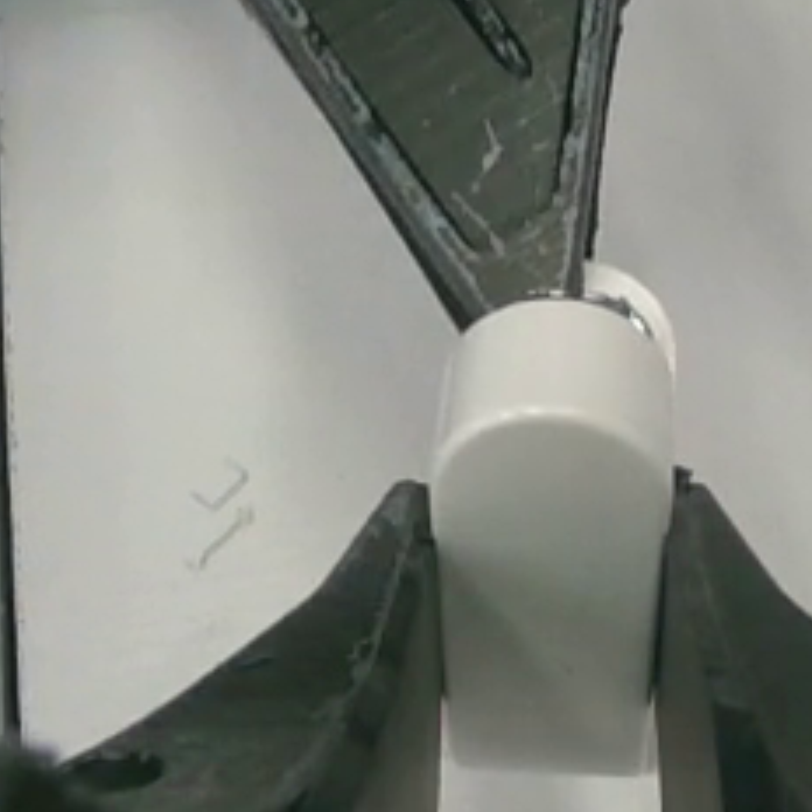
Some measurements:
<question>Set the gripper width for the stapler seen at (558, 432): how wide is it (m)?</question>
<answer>Approx. 0.021m</answer>
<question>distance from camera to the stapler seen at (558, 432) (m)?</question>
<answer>Approx. 0.115m</answer>
